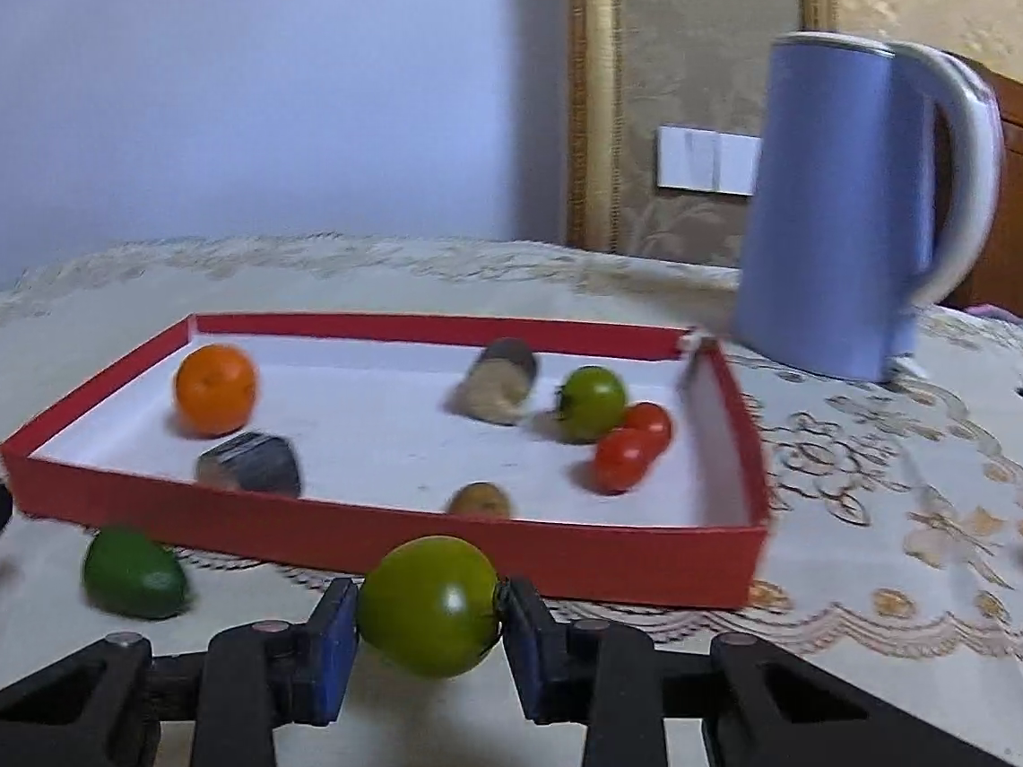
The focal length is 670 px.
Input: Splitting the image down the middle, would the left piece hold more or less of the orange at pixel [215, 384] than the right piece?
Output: more
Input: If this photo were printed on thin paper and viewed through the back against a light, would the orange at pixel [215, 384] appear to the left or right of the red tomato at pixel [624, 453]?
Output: right
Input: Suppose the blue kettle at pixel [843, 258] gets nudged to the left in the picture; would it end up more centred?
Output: yes
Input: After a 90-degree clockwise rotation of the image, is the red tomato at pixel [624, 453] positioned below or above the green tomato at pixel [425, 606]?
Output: below
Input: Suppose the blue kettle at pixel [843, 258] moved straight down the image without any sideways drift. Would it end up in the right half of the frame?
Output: yes
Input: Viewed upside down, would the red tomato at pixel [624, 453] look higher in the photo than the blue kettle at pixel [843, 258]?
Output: yes
